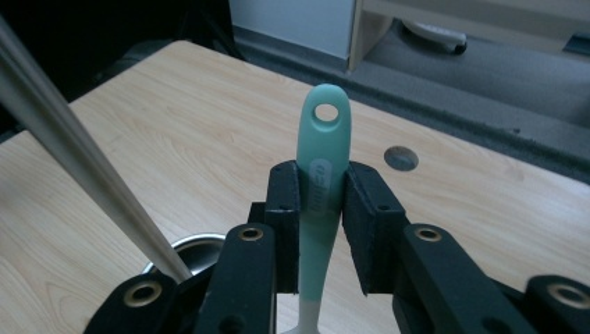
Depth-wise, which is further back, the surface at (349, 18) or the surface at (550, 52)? The surface at (349, 18)
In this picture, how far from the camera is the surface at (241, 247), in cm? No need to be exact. 7 cm
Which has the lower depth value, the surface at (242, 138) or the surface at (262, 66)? The surface at (242, 138)
